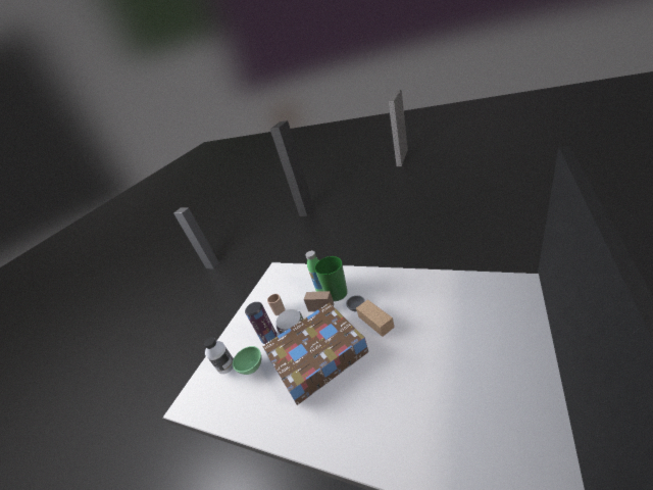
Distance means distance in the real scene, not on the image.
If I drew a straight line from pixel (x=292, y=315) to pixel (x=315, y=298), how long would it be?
89 millimeters
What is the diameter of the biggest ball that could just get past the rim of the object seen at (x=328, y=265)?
83 millimeters
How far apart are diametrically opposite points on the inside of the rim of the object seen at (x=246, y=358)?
76 millimeters
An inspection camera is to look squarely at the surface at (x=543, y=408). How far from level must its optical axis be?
90 degrees
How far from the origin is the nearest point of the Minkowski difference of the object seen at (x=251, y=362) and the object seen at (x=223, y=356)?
19 millimeters
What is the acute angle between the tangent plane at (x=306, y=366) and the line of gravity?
90 degrees
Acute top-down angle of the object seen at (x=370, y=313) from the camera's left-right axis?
55 degrees
